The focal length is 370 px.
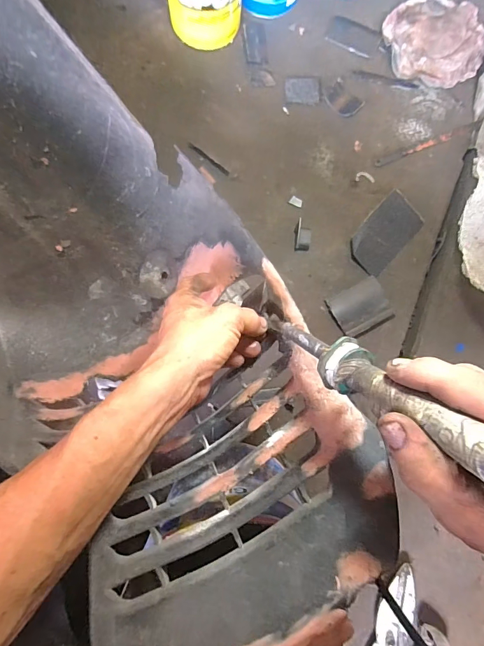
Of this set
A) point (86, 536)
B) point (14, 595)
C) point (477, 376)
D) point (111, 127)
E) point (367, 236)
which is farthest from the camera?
point (367, 236)

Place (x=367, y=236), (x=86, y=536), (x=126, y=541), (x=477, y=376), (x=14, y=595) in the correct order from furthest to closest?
(x=367, y=236) > (x=126, y=541) > (x=86, y=536) > (x=14, y=595) > (x=477, y=376)

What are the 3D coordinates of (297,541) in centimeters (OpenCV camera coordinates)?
(3.7, 14.5, 24.3)

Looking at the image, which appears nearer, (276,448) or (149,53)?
(276,448)

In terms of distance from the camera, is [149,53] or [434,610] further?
[149,53]

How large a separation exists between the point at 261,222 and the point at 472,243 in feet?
0.96

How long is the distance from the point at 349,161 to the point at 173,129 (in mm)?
264

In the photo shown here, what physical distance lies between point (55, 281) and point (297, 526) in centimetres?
43.1

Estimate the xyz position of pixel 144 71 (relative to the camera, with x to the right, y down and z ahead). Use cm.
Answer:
(-14.4, -37.3, 54.3)

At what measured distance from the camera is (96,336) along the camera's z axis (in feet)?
1.51

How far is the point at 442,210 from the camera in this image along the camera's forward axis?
548mm

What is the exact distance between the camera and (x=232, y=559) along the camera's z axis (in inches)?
10.00

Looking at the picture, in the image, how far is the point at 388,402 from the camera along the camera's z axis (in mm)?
200

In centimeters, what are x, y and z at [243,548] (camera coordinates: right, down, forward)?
(0.1, 15.9, 25.8)

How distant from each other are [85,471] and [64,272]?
1.171ft

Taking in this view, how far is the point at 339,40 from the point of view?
565 mm

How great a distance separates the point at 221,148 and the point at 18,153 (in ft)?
0.94

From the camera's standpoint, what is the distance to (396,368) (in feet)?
0.65

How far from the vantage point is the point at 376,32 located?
1.842 ft

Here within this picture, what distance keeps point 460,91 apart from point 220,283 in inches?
19.89

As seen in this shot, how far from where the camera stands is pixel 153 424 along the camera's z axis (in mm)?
252

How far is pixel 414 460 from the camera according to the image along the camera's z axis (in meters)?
0.17

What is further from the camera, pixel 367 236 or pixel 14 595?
pixel 367 236
